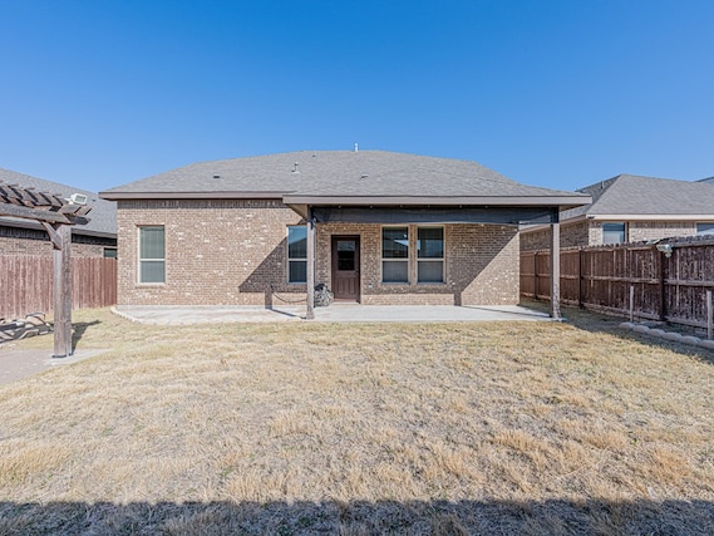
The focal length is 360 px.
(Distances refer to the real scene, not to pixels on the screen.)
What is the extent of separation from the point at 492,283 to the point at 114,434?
10.2 m

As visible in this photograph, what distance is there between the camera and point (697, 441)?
285 centimetres

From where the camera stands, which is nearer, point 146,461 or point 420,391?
point 146,461

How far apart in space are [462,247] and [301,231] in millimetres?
4988

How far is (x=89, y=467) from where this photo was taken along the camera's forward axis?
8.48 ft

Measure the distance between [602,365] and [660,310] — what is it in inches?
178

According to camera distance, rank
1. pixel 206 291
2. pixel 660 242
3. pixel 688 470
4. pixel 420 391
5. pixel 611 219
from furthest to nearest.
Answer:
pixel 611 219, pixel 206 291, pixel 660 242, pixel 420 391, pixel 688 470

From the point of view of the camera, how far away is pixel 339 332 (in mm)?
7292

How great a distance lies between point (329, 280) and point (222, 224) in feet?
12.0

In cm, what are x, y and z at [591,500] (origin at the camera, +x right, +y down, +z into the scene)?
(143, 141, 218)

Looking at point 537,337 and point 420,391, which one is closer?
point 420,391

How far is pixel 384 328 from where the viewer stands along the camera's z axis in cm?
772

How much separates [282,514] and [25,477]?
6.05 feet

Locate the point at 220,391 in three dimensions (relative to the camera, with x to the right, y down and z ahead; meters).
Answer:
(-1.54, 1.39, 4.10)

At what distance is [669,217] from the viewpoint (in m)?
13.5

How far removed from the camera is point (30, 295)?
10.2 m

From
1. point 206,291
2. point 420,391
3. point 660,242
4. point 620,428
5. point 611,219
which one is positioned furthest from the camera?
point 611,219

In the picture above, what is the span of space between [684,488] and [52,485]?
408 centimetres

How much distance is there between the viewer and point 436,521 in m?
2.02

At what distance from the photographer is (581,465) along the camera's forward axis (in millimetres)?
2554

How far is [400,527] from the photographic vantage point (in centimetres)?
199

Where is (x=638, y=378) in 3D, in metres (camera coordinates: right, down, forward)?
(3.43, 1.35, 4.38)

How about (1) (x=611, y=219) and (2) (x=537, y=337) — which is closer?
(2) (x=537, y=337)
